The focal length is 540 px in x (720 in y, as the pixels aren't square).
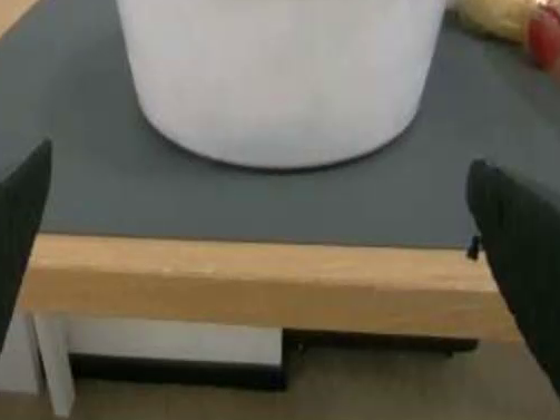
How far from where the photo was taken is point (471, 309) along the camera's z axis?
0.880 feet

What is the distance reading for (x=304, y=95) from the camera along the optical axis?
291 millimetres

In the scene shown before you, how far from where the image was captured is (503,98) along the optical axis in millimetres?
394

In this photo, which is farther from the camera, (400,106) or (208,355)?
(208,355)

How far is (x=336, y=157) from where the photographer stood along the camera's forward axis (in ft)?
1.05

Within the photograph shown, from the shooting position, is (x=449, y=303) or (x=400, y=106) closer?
(x=449, y=303)

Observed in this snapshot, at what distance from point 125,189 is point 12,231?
0.21 meters

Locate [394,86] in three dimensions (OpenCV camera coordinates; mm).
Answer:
(64, -53, 314)

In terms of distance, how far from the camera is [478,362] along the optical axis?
136.9 cm

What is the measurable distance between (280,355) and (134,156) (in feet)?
3.12

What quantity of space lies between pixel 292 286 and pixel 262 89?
0.08m

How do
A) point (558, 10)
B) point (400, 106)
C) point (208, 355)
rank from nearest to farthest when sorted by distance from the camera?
point (400, 106) → point (558, 10) → point (208, 355)

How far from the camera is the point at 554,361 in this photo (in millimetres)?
106

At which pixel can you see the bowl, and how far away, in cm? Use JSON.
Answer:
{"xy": [284, 20], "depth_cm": 26.4}

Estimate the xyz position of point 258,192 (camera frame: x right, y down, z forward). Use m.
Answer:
(-0.012, -0.008, 0.312)

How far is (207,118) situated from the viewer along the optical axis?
11.80 inches

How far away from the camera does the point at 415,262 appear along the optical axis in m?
0.28

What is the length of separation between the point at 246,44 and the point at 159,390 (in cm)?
110.5
